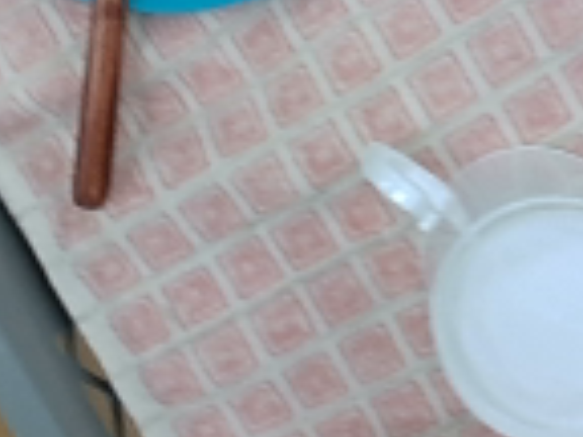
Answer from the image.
- Which is further off, the white cup at (552, 309) or point (95, 163)? Answer in a sentence.
- Point (95, 163) is farther.
- Which is further off, the pink checked cloth at (532, 14) or point (512, 265)? Answer in a sentence.
- The pink checked cloth at (532, 14) is farther.
- how far away is point (508, 42) from the camera in this shot
[mm] Answer in a sentence.
- It's about 388 millimeters away.
- For this image, determine the depth of point (431, 46). [mm] Tell me briefly.
- Estimated at 392 millimeters.
